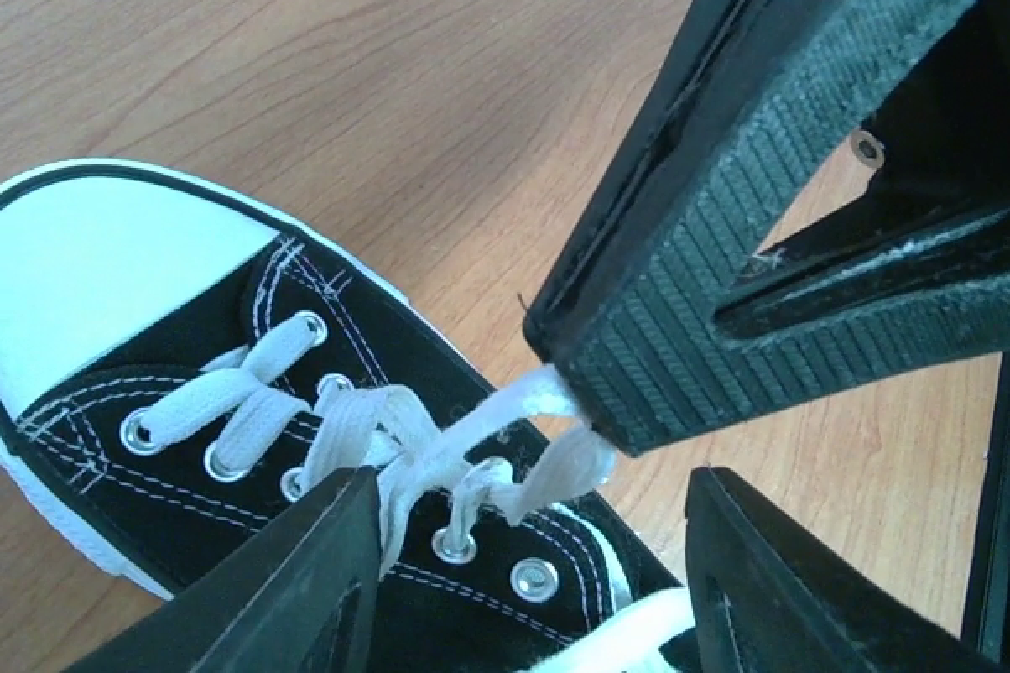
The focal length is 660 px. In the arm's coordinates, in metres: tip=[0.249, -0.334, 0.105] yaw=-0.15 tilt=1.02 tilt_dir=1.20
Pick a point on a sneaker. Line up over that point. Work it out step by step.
Sneaker: pixel (203, 358)
Where the gripper would land: (535, 509)
Offset right in the picture ~ -0.057 m
Offset up in the picture ~ 0.039 m
Picture right, in the arm's axes = (cos(yaw), sin(yaw)) = (cos(-0.15), sin(-0.15)) = (0.989, -0.149)
Picture up, in the arm's axes = (-sin(yaw), cos(yaw)) = (0.149, 0.989)
Move = offset right * picture right + offset up * picture up = -0.057 * (0.989, -0.149) + 0.039 * (0.149, 0.989) = (-0.051, 0.047) m
Goal = tip + move = (0.249, -0.334) + (-0.051, 0.047) = (0.198, -0.287) m
Distance to move = sqrt((-0.051)**2 + 0.047**2) = 0.069 m
Lined up to begin with (within 0.02 m)? 0.069 >= 0.02, so no
